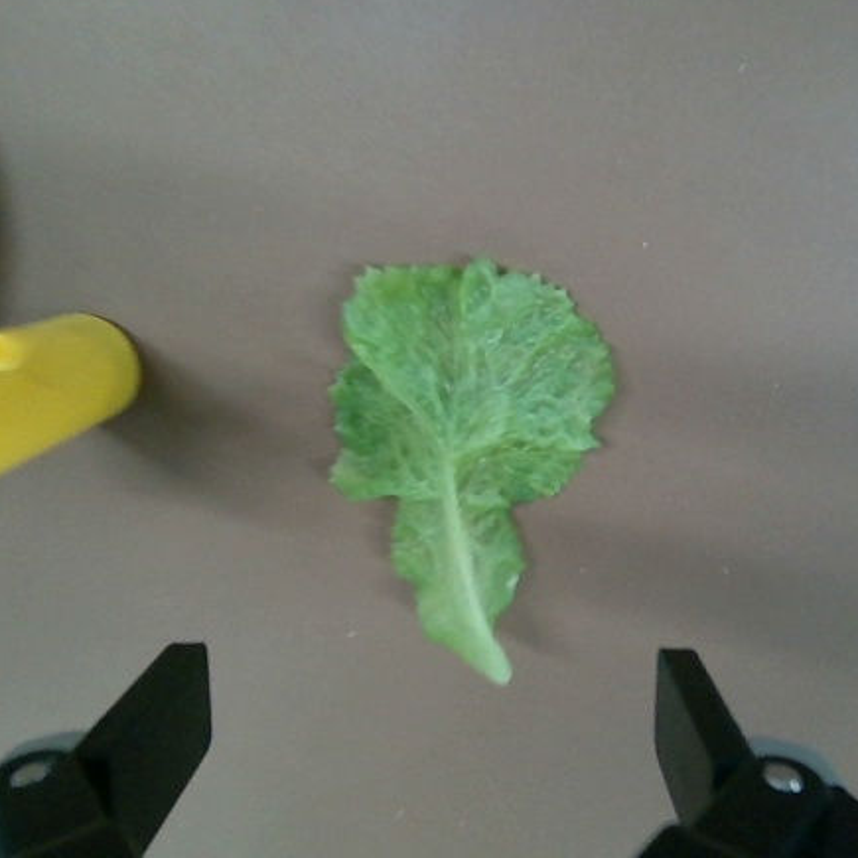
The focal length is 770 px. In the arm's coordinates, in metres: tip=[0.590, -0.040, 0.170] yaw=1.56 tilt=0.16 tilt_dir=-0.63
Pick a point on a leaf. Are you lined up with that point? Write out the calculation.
Leaf: at (474, 385)
Going straight down, the gripper lands at: (494, 445)
Error right in the image ≈ -0.008 m
Error up in the image ≈ 0.025 m
Image right, in the arm's axes = (cos(yaw), sin(yaw)) = (cos(1.56), sin(1.56)) = (0.011, 1.000)
Image up, in the arm's axes = (-sin(yaw), cos(yaw)) = (-1.000, 0.011)
Move = error right · image right + error up · image up = -0.008 · (0.011, 1.000) + 0.025 · (-1.000, 0.011) = (-0.025, -0.008) m
Target = tip + move = (0.590, -0.040) + (-0.025, -0.008) = (0.565, -0.048) m
Length of the move = √((-0.025)² + (-0.008)²) = 0.026 m
Lined up (within 0.02 m)? 0.026 ≥ 0.02, so no
